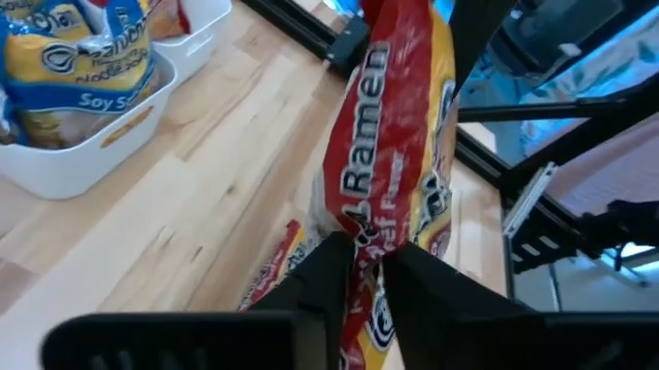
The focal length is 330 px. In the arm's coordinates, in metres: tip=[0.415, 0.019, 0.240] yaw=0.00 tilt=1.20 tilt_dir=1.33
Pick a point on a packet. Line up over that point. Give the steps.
Packet: pixel (76, 80)
Where the gripper would land: (363, 246)
Error right in the picture ≈ -0.143 m
Error up in the picture ≈ 0.132 m
Picture right, in the arm's axes = (cos(yaw), sin(yaw)) = (cos(0.00), sin(0.00)) = (1.000, 0.000)
Picture up, in the arm's axes = (-sin(yaw), cos(yaw)) = (0.000, 1.000)
Move = error right × picture right + error up × picture up = -0.143 × (1.000, 0.000) + 0.132 × (0.000, 1.000) = (-0.143, 0.132) m
Goal = tip + move = (0.415, 0.019) + (-0.143, 0.132) = (0.272, 0.151) m
Length of the move = √((-0.143)² + 0.132²) = 0.195 m
Already lined up (within 0.02 m)? 0.195 ≥ 0.02, so no
